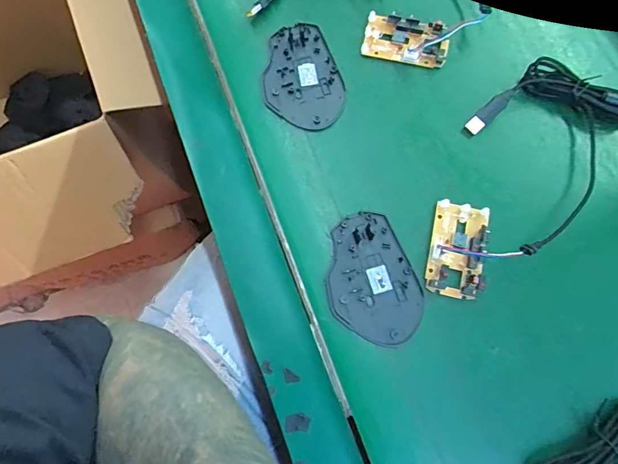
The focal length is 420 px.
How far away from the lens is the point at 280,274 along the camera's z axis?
0.355 metres

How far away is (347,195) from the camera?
370mm

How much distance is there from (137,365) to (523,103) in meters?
0.390

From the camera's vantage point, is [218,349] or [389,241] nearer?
[389,241]

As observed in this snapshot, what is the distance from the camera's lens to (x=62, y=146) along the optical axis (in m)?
0.505

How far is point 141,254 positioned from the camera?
995 millimetres

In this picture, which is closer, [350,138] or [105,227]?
[350,138]

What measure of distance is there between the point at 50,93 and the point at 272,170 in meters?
0.777

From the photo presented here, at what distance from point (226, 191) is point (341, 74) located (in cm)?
15.8

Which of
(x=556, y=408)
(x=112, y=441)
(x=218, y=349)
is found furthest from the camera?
(x=218, y=349)

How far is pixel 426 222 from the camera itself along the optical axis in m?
0.366

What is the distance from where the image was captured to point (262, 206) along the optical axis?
0.370 m

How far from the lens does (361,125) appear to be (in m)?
0.390

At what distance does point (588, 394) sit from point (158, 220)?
0.804 m

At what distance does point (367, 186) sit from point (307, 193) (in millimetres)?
53

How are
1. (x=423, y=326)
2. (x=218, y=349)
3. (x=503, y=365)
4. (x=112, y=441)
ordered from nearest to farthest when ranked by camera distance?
(x=112, y=441)
(x=503, y=365)
(x=218, y=349)
(x=423, y=326)

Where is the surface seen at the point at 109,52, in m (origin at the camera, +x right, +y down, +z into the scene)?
(-0.300, -0.271, 0.617)

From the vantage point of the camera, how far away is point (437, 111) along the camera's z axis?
39.3 cm

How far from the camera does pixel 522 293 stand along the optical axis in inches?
18.77

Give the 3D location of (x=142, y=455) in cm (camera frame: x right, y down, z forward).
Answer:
(-8.0, 10.7, 19.7)

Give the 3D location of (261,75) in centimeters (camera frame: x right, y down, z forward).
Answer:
(-4.6, -15.0, 39.9)

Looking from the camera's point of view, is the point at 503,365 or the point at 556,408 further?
the point at 503,365

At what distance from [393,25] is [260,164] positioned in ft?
0.624
